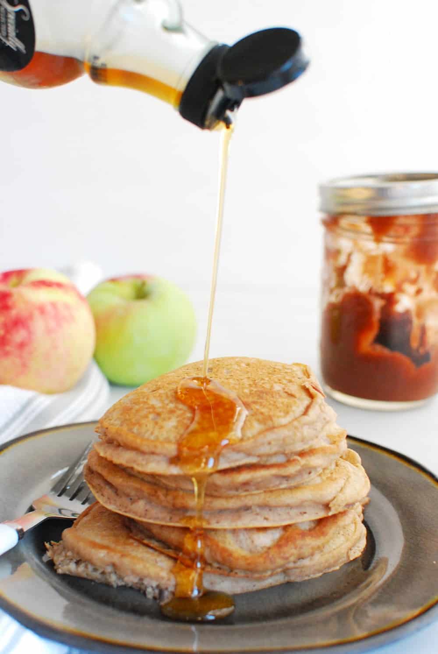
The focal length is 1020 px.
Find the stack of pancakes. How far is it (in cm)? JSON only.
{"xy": [244, 498], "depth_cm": 37.0}
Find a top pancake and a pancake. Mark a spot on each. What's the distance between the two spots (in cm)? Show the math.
Top pancake: at (263, 425), depth: about 37.4 cm
Pancake: at (153, 568), depth: about 36.8 cm
Gap across the image: about 6.5 cm
Depth gap = 37.4 - 36.8 = 0.6 cm
Total distance = sqrt(gap across the image^2 + depth gap^2) = sqrt(6.5^2 + 0.6^2) = 6.5 cm
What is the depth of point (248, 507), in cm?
37.3
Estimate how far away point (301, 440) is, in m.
0.37
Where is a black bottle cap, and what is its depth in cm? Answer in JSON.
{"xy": [241, 74], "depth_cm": 35.7}
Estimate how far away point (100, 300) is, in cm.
62.0
